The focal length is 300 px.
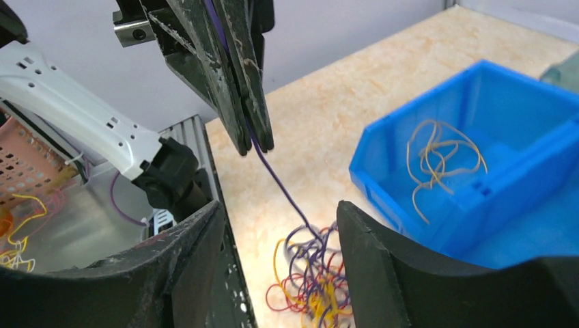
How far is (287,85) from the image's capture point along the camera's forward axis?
720mm

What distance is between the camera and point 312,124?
60.2cm

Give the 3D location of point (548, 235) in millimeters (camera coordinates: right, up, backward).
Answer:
(304, -81, -343)

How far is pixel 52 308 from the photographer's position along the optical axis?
0.042 m

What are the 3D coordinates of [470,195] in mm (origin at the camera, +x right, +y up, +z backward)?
(177, -29, -288)

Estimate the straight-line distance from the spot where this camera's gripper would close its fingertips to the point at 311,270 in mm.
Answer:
280

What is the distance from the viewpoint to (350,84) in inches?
25.69

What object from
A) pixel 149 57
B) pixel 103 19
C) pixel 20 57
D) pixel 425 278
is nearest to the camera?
pixel 425 278

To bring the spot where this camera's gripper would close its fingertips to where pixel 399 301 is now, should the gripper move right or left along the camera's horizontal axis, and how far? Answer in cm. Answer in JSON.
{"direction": "right", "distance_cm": 2.9}

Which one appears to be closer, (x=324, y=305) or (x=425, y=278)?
(x=425, y=278)

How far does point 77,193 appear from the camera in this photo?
664 mm

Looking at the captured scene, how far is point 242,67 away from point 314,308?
0.340 meters

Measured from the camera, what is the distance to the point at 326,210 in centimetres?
45.9

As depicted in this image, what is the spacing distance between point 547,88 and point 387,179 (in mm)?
222

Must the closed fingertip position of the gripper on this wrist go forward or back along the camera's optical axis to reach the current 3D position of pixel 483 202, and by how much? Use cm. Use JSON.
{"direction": "forward", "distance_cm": 13.3}

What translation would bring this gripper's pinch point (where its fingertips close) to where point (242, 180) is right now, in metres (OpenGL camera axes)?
(-0.085, -0.007, -0.405)

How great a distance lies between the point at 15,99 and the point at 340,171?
0.441 m

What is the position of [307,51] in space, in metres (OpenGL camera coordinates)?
(0.045, 0.288, -0.741)

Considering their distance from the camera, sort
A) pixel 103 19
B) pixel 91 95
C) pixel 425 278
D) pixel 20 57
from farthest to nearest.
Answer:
pixel 103 19, pixel 91 95, pixel 20 57, pixel 425 278

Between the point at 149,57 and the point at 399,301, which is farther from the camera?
the point at 149,57

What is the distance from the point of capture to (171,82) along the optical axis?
680 millimetres

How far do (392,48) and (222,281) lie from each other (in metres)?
0.622

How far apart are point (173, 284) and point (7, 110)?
73.7 cm

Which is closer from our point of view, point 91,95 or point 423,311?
point 423,311

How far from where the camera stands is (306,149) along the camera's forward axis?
1.831 ft

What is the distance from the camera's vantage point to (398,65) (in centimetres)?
64.7

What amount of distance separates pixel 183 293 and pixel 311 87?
644mm
